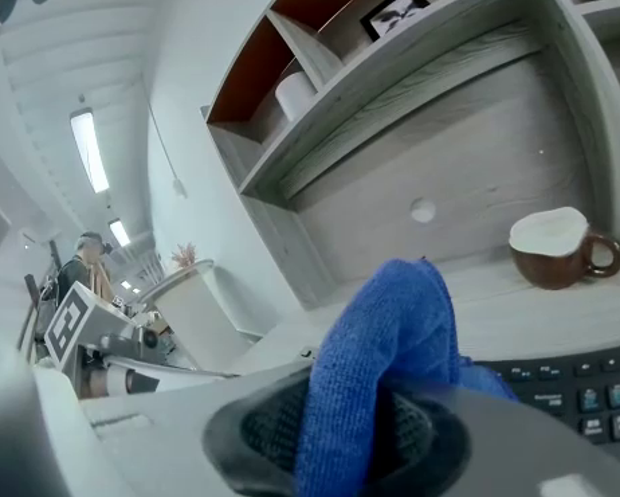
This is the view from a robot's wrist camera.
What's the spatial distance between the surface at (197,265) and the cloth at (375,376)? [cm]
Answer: 113.3
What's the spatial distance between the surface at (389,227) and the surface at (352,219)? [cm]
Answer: 9.3
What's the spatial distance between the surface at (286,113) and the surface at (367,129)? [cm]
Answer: 15.2
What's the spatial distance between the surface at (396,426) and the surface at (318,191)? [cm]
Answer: 48.5
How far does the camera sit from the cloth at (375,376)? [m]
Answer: 0.069
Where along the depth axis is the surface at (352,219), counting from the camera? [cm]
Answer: 46.5
